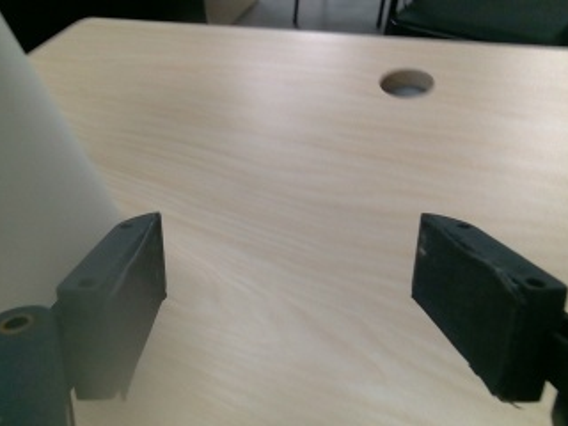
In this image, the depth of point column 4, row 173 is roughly 0.179 m.
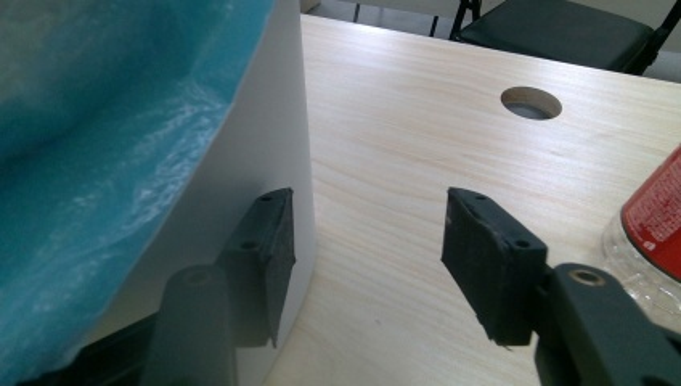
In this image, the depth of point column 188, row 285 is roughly 0.063 m.
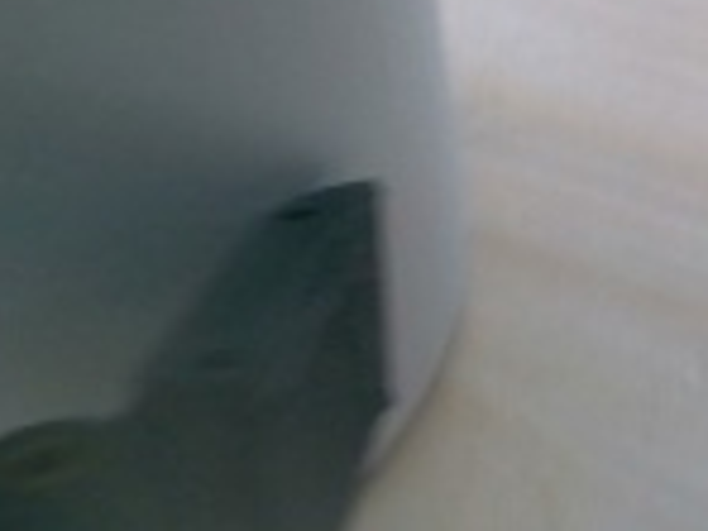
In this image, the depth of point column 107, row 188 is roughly 0.087 m.
